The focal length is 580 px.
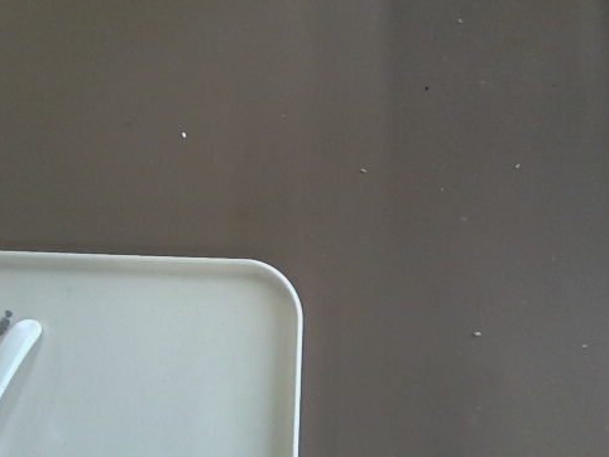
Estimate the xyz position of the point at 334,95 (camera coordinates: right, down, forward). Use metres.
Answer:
(0.018, -0.079, 0.350)

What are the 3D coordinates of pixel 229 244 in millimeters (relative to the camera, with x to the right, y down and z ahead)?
(-45, 10, 352)

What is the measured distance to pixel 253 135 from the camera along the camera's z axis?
14.06 inches

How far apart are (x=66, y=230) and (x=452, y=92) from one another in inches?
9.91

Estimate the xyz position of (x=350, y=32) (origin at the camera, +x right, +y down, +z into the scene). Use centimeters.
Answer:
(2.8, -11.7, 35.3)

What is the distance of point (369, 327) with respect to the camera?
0.328 metres

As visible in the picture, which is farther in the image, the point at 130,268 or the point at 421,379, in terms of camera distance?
the point at 130,268

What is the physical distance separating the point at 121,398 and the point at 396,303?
0.174 metres

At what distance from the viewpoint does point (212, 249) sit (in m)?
0.353

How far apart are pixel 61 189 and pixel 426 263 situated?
234 millimetres

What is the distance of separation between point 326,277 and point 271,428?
92 mm

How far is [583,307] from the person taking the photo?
0.306 m

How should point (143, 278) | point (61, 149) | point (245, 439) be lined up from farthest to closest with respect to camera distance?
1. point (61, 149)
2. point (143, 278)
3. point (245, 439)

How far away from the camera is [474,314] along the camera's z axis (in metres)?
0.317

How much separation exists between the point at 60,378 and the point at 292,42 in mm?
250

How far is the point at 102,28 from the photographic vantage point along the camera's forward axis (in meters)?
0.388

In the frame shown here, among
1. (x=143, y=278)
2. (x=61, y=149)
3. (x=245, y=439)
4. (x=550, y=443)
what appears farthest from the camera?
(x=61, y=149)

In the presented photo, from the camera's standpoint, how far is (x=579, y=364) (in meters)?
0.303

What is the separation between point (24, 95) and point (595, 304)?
1.225 feet

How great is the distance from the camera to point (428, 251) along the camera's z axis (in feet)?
1.071

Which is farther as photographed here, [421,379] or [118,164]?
[118,164]

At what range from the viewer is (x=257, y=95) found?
360mm

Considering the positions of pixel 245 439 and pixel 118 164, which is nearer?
pixel 245 439
